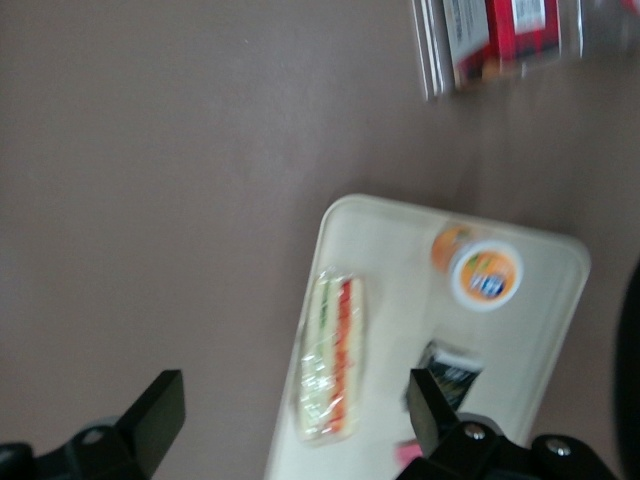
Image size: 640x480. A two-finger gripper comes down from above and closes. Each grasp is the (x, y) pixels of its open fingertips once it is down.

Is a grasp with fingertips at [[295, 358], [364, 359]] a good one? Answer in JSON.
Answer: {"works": true}

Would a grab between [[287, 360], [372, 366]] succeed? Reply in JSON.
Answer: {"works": true}

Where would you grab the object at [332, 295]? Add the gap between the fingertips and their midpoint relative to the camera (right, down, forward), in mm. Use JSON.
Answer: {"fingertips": [[292, 366], [366, 369]], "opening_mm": 76, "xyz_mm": [5, 130, 394]}

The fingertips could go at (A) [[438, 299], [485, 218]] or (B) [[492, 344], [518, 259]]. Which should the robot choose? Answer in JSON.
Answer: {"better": "A", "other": "slips"}

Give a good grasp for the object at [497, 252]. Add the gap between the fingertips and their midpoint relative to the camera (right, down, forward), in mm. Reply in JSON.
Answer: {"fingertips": [[422, 258], [523, 276]], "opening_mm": 88, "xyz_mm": [127, 23, 327]}

